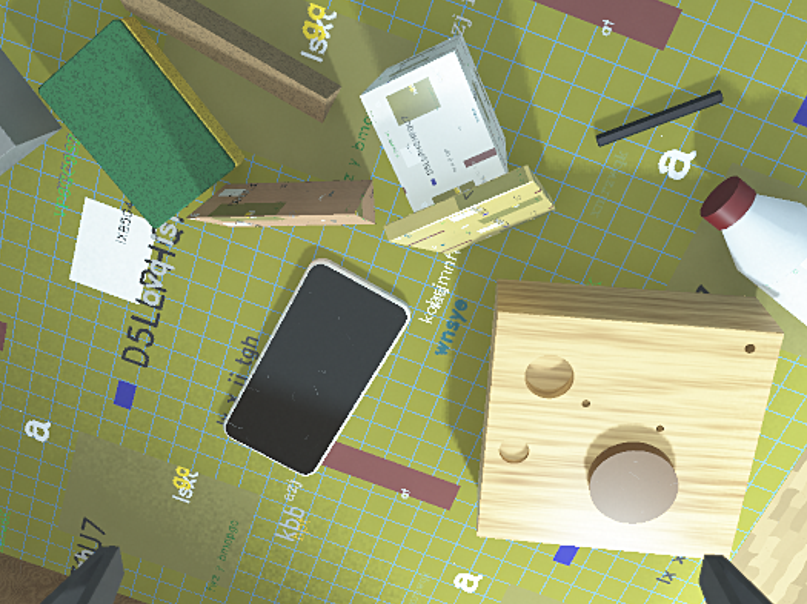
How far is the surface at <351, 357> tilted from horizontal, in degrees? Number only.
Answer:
0
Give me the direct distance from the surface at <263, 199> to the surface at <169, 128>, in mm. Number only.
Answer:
72
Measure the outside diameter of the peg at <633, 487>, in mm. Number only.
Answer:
55
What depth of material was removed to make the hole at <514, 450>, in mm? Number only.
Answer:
4
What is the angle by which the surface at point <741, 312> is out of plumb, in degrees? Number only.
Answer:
0
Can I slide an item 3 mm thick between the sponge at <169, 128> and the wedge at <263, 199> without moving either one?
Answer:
yes
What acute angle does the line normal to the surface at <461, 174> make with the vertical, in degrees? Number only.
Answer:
0
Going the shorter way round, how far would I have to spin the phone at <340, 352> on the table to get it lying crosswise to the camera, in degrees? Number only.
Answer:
61
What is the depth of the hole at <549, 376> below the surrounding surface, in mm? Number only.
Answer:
12
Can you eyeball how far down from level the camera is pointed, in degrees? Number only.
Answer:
68
